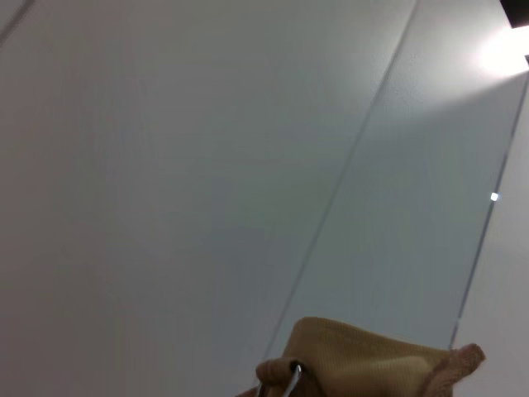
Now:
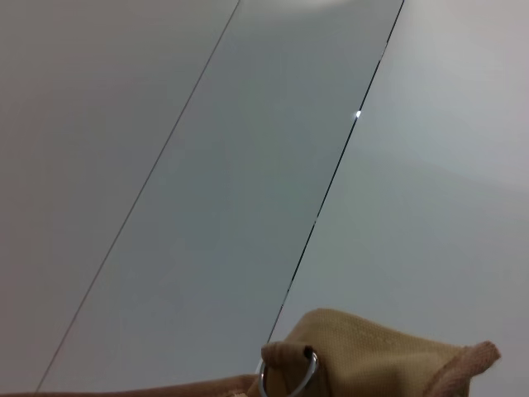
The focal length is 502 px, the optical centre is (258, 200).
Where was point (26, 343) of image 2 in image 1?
out of view
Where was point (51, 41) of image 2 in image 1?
[215, 177]
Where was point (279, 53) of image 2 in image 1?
[404, 159]
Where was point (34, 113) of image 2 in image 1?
[202, 237]
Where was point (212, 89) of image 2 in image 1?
[344, 200]
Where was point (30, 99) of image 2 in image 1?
[200, 226]
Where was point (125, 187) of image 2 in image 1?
[272, 294]
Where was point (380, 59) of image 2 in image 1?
[507, 151]
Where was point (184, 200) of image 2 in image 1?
[324, 304]
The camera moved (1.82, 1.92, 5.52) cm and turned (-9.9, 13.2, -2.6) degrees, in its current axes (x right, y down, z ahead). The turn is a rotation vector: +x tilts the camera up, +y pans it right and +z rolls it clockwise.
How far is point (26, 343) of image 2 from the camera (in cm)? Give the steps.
Match in image 1: out of view, so can't triangulate
Depth ≈ 46.7 cm
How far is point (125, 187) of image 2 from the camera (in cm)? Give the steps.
Match in image 1: (272, 294)
Lens distortion: small
With the camera's turn undone = (272, 294) rotated by (9.9, -13.2, 2.6) degrees = (153, 205)
Shift in x = 153 - 125 = 28 px
Pixels from centre = 153 - 258 = -105 px
Depth = (focal length × move right - pixels from centre × move ahead) / shift = (502 × 1.82 - (-105) × 5.52) / 28 = (913.64 - (-579.6)) / 28 = 1493.24 / 28 = 53.3 cm
